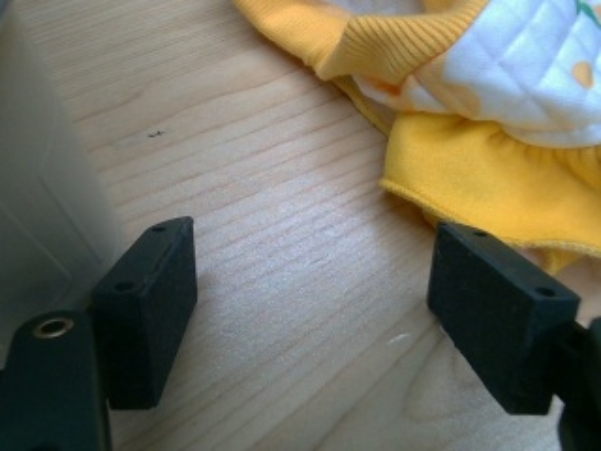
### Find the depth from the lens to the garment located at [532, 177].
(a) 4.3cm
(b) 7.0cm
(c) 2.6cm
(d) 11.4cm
(d)

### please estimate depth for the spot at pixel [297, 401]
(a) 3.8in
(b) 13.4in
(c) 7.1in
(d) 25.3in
(a)

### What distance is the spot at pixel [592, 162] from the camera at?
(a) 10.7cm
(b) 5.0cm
(a)

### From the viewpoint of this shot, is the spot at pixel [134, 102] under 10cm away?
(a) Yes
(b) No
(b)

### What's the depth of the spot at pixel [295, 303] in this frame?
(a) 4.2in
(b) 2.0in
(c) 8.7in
(a)

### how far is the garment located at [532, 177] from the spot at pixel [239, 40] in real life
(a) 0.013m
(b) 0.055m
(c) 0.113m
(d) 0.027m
(c)

